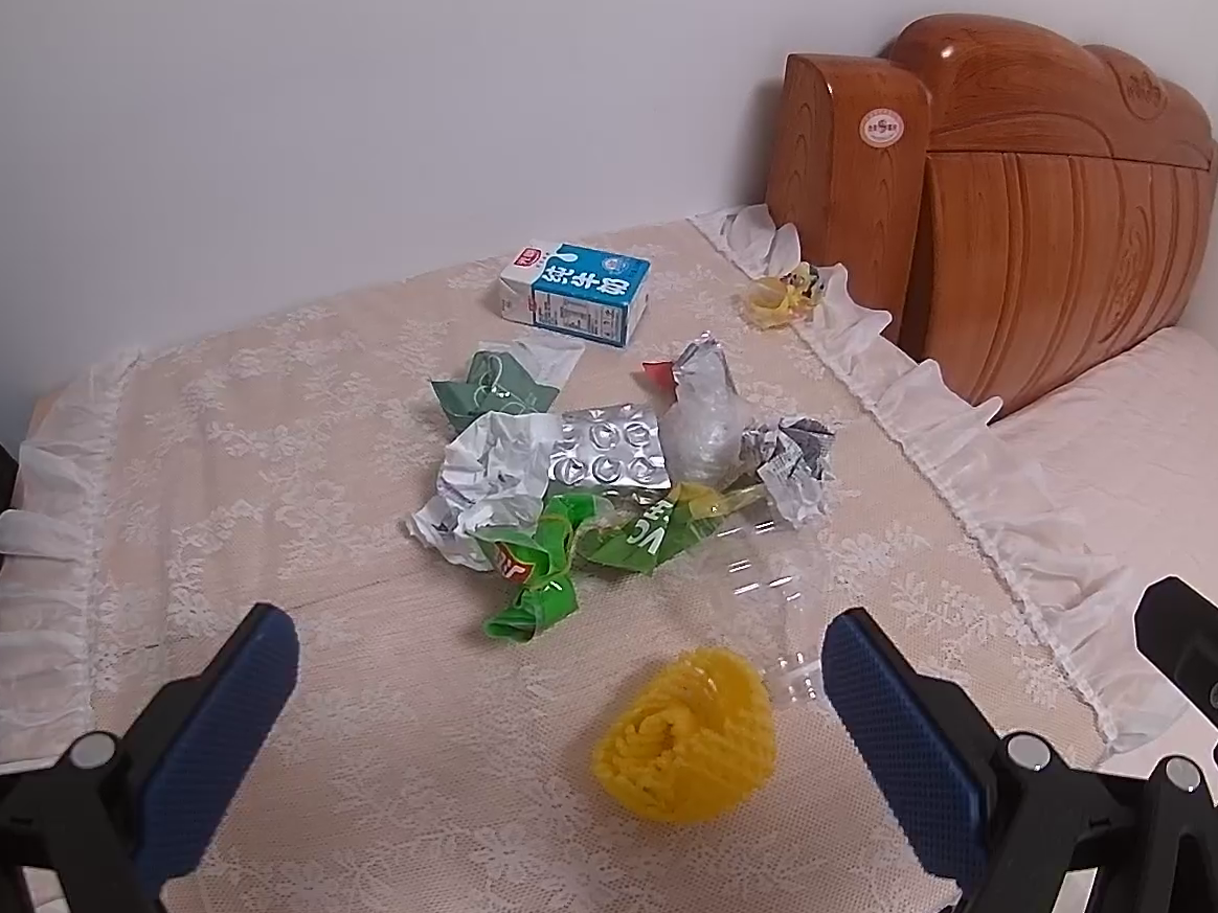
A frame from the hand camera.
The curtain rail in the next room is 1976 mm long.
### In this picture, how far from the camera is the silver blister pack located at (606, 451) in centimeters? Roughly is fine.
38 centimeters.

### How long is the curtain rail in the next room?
1976 mm

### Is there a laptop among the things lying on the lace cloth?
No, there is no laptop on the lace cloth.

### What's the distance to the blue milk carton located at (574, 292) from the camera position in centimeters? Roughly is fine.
47 centimeters.

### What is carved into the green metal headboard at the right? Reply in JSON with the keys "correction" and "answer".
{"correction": "The headboard is brown and looks like wood, not green metal.", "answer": "decorative curved and floral patterns"}

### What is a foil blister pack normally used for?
It is normally used to hold and protect individual pills or tablets.

